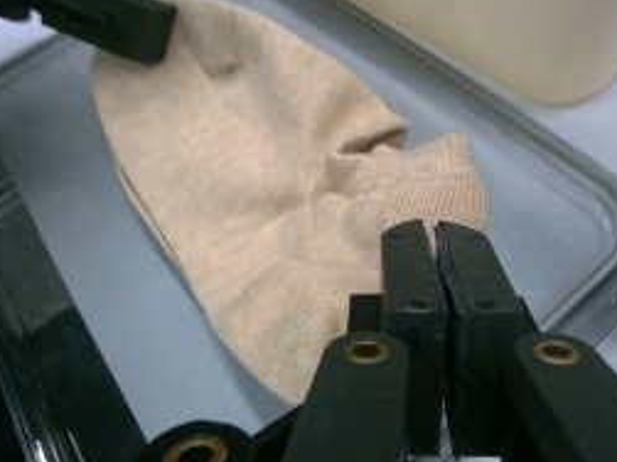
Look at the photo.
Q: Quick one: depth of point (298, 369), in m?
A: 0.123 m, roughly.
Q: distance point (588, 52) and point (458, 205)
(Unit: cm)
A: Around 9.0 cm, point to point.
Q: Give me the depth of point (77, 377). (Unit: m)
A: The camera is 0.194 m from point (77, 377).
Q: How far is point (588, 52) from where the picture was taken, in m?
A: 0.173 m from the camera.
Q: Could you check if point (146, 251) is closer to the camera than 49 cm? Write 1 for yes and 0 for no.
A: 1
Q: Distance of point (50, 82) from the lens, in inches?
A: The depth is 11.7 in.
